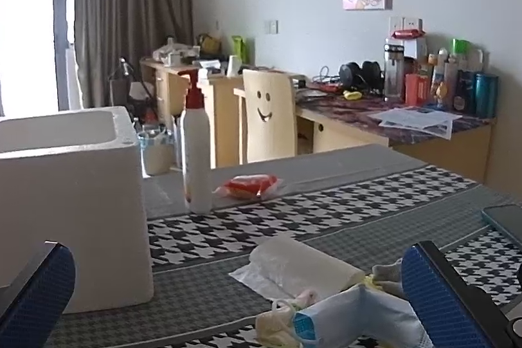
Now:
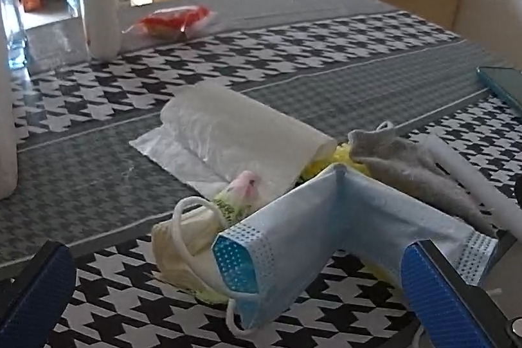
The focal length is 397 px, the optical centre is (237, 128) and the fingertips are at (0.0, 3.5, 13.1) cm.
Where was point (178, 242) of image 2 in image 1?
[271, 323]
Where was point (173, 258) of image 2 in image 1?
[268, 331]
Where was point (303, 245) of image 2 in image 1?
[341, 323]
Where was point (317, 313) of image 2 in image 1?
out of view
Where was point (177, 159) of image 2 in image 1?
[261, 285]
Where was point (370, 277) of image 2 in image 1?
out of view
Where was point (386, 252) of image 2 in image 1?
[392, 332]
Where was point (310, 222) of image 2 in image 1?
[344, 311]
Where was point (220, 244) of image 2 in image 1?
[298, 318]
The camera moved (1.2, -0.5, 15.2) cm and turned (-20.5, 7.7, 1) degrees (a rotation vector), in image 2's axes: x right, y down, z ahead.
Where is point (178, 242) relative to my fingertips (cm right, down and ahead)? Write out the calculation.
In image 1: (271, 323)
Lens distortion: too large to triangulate
Depth ~ 15.0 cm
Right of the camera ~ -2.3 cm
Down from the camera ~ 4.5 cm
From the fingertips = (right, down, depth) - fingertips = (-2.3, 4.5, 15.0) - (0.0, 3.5, 13.1) = (-2.3, 1.0, 1.9) cm
If I closed now, would that point be between the fingertips? no
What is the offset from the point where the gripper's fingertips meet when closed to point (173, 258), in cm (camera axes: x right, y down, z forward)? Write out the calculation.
In image 1: (268, 331)
Lens distortion: too large to triangulate
Depth ~ 15.8 cm
Right of the camera ~ -2.6 cm
Down from the camera ~ 5.4 cm
From the fingertips = (right, down, depth) - fingertips = (-2.6, 5.4, 15.8) - (0.0, 3.5, 13.1) = (-2.6, 1.9, 2.7) cm
If I closed now, would that point be between the fingertips? no
